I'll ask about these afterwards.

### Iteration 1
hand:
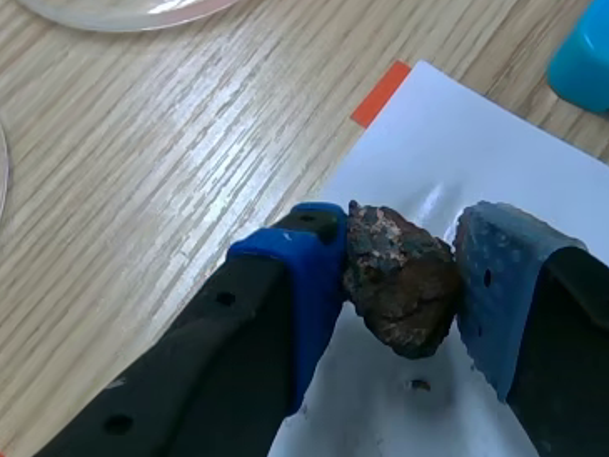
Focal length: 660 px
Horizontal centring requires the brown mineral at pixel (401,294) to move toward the left.

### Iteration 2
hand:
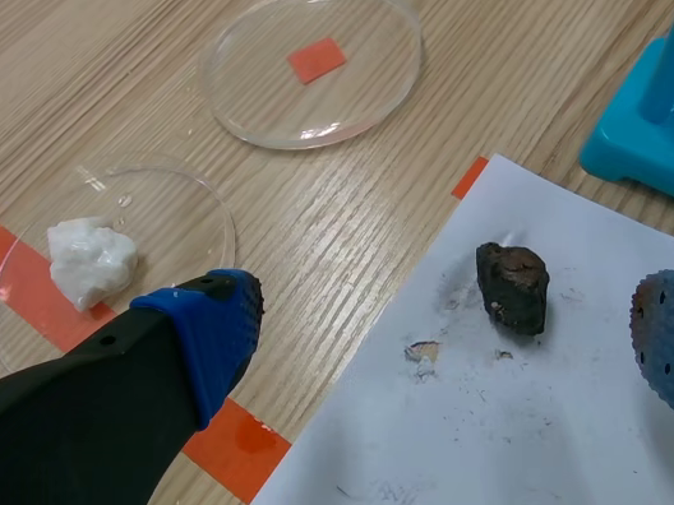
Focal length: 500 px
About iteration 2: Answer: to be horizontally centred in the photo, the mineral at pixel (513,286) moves left.
